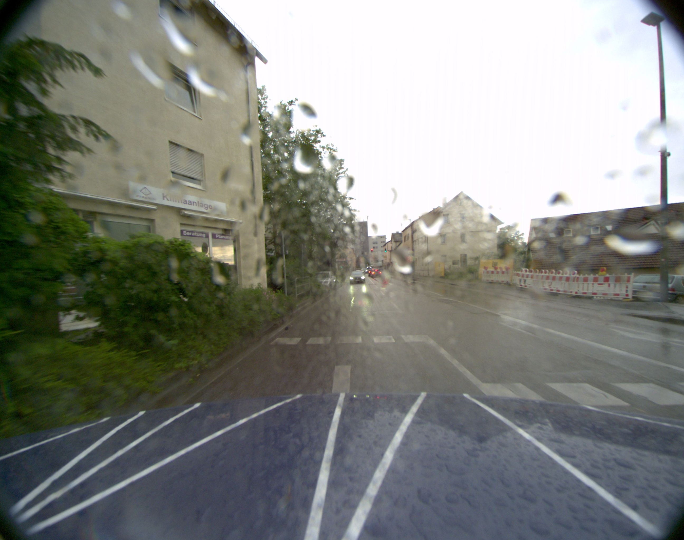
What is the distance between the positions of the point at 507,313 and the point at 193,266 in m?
20.5

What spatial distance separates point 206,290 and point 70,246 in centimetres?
215

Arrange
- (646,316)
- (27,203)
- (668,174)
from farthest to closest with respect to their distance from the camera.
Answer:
1. (668,174)
2. (646,316)
3. (27,203)

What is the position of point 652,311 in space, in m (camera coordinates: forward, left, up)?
(7.60, -9.78, -1.22)

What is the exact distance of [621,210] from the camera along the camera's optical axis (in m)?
34.9

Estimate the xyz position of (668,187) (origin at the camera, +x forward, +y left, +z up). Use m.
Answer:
(8.29, -11.23, 2.96)

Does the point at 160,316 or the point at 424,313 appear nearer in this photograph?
the point at 160,316

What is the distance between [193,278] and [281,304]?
371 cm

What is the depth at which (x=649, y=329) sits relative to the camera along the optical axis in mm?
6079

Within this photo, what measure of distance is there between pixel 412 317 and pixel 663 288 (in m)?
8.85

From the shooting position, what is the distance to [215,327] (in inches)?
176

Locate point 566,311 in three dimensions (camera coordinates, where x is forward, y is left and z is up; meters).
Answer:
(12.03, -11.19, -1.93)

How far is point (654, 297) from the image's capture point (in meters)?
9.33

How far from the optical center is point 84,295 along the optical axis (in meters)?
3.05

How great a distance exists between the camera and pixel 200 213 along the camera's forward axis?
27.7 ft

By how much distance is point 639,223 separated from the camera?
2977cm

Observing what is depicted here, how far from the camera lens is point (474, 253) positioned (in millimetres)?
33644

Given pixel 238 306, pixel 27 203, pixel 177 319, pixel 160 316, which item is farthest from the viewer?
pixel 238 306

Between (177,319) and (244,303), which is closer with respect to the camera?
(177,319)

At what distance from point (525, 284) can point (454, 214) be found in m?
19.4

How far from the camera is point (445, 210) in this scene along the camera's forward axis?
33650 millimetres

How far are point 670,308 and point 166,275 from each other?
13773 millimetres

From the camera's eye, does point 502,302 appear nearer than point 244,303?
No
